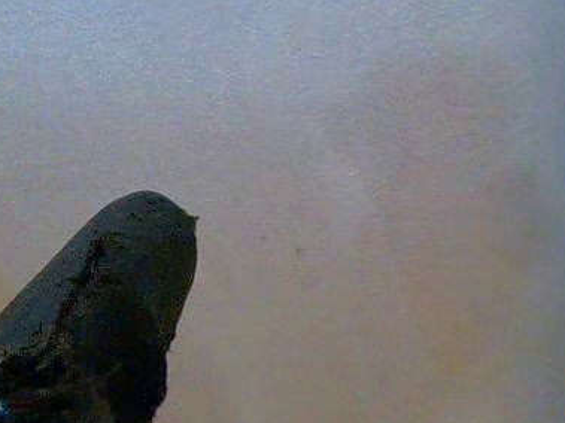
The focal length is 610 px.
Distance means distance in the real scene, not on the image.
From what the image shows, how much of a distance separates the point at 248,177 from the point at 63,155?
0.304 feet

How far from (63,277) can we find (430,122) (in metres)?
0.216

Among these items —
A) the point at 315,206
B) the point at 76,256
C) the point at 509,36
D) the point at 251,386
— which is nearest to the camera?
the point at 76,256

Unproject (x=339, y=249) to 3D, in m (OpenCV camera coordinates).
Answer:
(0.031, 0.020, 0.327)

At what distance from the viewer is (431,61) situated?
0.245 metres

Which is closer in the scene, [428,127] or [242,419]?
[428,127]

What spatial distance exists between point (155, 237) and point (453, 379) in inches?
13.19

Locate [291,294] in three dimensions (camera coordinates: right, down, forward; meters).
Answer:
(0.006, 0.047, 0.355)

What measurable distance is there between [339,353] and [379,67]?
7.88 inches

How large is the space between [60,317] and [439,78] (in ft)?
0.699

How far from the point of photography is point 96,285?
7.5 centimetres

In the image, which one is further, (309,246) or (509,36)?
(309,246)

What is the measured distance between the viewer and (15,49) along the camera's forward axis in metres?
0.275

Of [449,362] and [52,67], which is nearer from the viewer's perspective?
[52,67]

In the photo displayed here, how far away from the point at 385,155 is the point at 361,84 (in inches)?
1.57

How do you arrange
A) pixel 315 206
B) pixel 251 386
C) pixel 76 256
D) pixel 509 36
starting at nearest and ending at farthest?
pixel 76 256 < pixel 509 36 < pixel 315 206 < pixel 251 386

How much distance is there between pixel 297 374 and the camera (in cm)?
40.5

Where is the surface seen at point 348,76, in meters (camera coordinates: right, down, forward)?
(0.028, -0.058, 0.257)

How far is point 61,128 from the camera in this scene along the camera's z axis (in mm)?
301

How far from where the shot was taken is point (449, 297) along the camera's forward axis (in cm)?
33.6

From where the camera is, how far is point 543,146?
262 millimetres

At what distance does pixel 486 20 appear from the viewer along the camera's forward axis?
22.8 centimetres

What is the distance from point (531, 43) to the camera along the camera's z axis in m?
0.231
